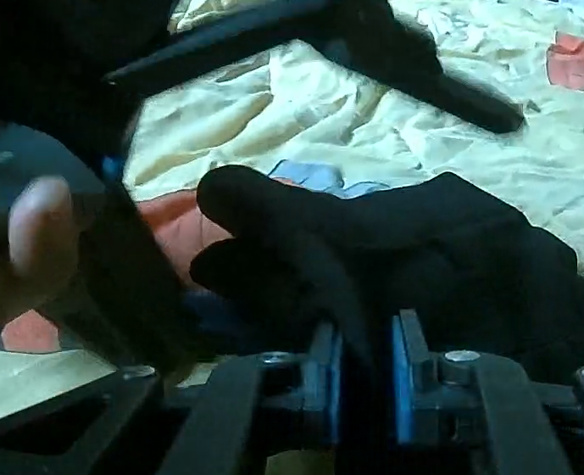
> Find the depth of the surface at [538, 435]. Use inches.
Close to 2.7 inches.
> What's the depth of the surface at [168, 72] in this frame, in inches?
It's roughly 6.0 inches from the lens.
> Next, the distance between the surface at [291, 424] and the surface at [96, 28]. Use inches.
That's roughly 4.1 inches.
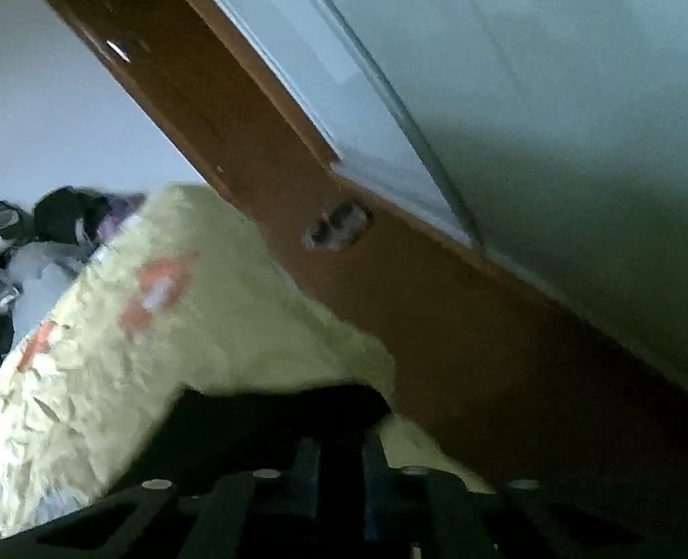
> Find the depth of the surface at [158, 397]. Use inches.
Close to 10.2 inches.
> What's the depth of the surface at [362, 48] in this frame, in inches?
It's roughly 24.8 inches from the lens.
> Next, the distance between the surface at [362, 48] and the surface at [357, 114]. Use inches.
That's roughly 12.4 inches.
